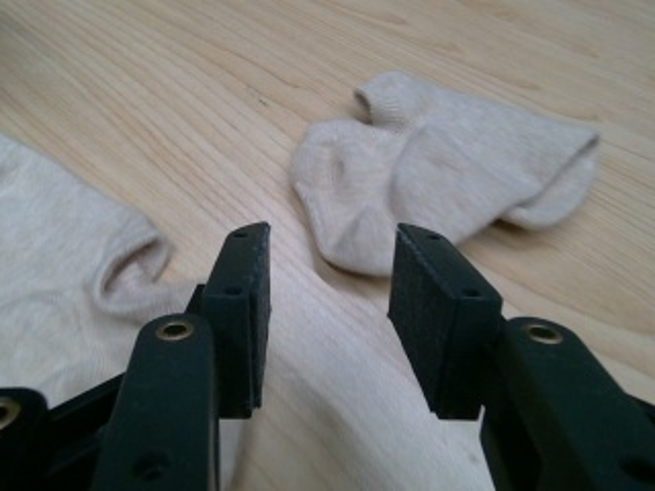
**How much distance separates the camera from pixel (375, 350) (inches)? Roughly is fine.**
6 in

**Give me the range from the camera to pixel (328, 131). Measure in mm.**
184 mm

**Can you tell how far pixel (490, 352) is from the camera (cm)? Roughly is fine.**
7 cm

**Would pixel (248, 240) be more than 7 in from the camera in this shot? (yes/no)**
no

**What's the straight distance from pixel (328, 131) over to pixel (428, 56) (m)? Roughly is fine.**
0.10 m

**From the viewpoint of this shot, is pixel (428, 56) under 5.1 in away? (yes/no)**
no

